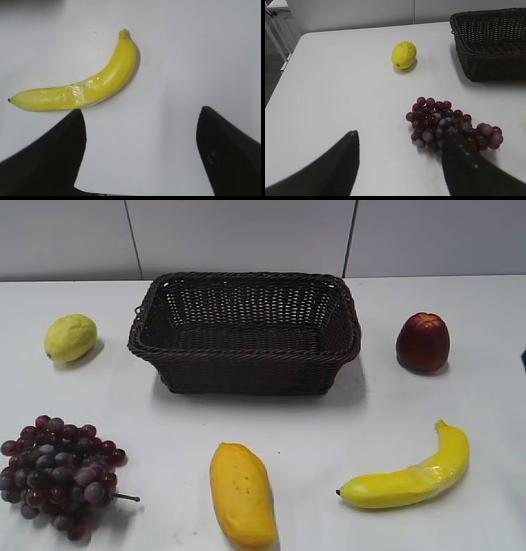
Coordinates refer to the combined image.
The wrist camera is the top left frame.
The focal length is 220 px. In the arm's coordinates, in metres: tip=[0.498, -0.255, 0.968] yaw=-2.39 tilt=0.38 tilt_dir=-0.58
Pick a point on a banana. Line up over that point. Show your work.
Banana: pixel (84, 81)
Going straight down, the gripper lands at: (152, 90)
Gap right in the image ≈ -0.086 m
Gap up in the image ≈ 0.015 m
Image right, in the arm's axes = (cos(yaw), sin(yaw)) = (cos(-2.39), sin(-2.39)) = (-0.731, -0.683)
Image up, in the arm's axes = (-sin(yaw), cos(yaw)) = (0.683, -0.731)
Move = gap right * image right + gap up * image up = -0.086 * (-0.731, -0.683) + 0.015 * (0.683, -0.731) = (0.073, 0.048) m
New position = tip + move = (0.498, -0.255) + (0.073, 0.048) = (0.571, -0.207) m
Distance to move = sqrt(0.073^2 + 0.048^2) = 0.087 m
Lined up already (within 0.02 m)? 0.087 >= 0.02, so no
